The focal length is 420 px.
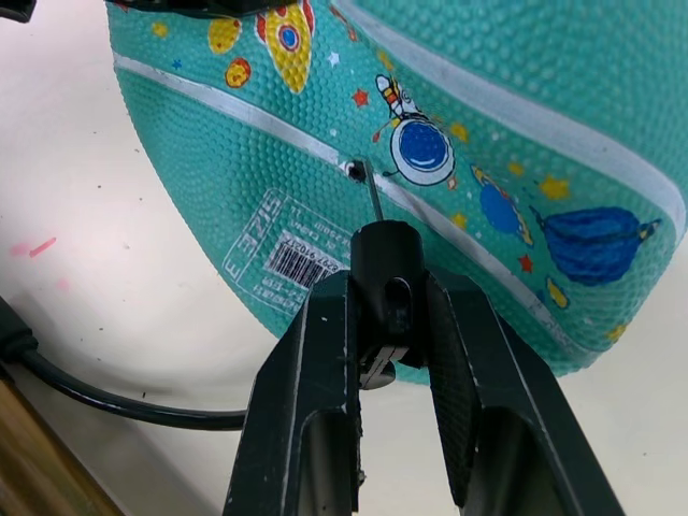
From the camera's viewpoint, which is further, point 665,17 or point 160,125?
point 160,125

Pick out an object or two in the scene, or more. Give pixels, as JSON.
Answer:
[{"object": "thin needle", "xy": [375, 200]}]

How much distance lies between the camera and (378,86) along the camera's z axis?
11.8 centimetres

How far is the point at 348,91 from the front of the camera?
0.404 ft

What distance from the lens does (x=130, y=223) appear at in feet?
0.70

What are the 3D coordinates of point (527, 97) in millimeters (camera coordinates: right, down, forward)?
(30, -26, 69)

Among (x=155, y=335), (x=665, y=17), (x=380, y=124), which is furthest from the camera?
(x=155, y=335)

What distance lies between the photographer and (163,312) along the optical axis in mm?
203

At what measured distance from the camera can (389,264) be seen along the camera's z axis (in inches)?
3.61

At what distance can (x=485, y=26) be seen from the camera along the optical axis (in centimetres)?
6.7

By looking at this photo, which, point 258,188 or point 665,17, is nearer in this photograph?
point 665,17

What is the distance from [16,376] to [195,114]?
150 mm

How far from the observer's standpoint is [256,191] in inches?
5.28

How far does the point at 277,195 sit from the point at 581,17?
9.2cm

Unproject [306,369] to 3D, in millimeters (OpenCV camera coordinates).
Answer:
(-6, 18, 65)

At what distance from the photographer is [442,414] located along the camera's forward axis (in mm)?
80

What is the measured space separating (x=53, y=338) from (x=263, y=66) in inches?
6.53

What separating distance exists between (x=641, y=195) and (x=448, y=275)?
0.122 ft
